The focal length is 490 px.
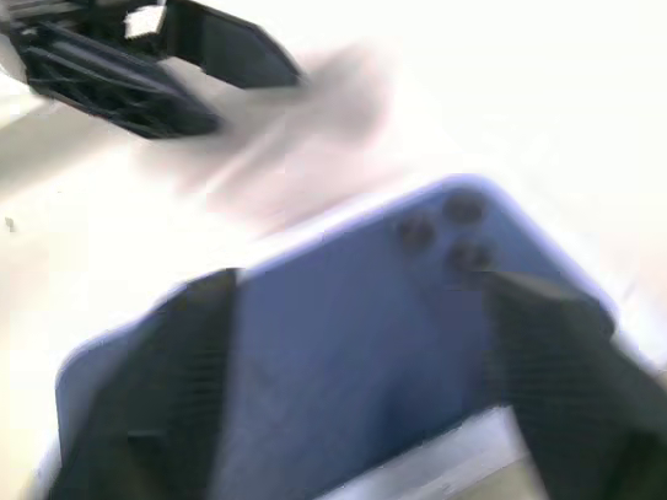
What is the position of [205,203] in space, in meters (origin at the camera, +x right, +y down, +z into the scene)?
(-0.062, -0.023, 0.234)

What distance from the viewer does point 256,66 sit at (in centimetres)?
21.5

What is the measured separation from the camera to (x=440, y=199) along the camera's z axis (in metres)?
0.191

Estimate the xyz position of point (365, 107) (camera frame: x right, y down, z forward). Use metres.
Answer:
(0.017, -0.076, 0.261)

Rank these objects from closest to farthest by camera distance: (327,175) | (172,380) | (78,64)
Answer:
1. (172,380)
2. (78,64)
3. (327,175)

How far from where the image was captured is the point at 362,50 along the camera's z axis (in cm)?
29.5

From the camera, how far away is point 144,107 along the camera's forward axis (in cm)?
16.9

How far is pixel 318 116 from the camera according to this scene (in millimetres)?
261

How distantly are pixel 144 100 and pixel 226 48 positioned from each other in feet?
0.219

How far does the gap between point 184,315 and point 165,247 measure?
0.151m

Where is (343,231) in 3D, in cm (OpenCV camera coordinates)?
(0.4, -0.7, 18.9)

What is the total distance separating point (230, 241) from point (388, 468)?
0.396 feet

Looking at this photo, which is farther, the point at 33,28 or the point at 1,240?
the point at 1,240

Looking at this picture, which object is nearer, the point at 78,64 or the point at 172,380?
the point at 172,380

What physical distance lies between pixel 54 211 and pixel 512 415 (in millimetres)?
248

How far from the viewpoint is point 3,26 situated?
171mm

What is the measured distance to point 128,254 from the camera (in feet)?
0.728

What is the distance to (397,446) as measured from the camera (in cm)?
13.5

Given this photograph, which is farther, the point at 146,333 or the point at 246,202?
the point at 246,202

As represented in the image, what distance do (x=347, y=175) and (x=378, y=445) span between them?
0.130m

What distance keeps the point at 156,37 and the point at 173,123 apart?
0.247ft

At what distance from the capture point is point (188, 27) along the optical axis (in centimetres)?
21.8

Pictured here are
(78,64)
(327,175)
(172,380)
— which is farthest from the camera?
(327,175)
